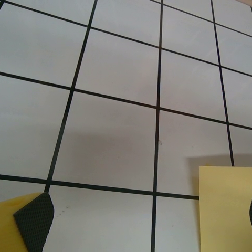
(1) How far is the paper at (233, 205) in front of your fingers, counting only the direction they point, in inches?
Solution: About 3.4in.
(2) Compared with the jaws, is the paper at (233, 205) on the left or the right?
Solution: That's right.
